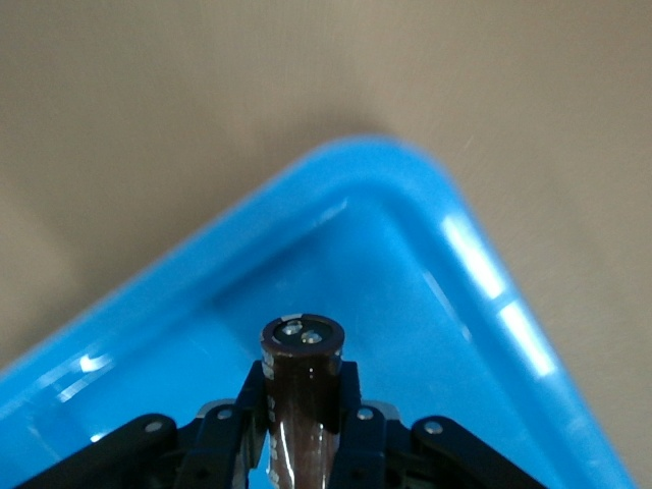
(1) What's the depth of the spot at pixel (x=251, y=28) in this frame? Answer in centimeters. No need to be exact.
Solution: Approx. 15 cm.
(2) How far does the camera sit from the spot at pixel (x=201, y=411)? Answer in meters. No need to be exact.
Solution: Approx. 0.13 m.
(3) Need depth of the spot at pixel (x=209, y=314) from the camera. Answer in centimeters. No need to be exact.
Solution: Approx. 18 cm.
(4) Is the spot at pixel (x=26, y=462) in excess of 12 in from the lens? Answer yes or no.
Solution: No.
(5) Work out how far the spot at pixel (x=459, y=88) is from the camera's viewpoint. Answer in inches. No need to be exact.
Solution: Approx. 6 in.
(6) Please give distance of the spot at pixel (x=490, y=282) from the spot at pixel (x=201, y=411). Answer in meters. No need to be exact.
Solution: Approx. 0.11 m.
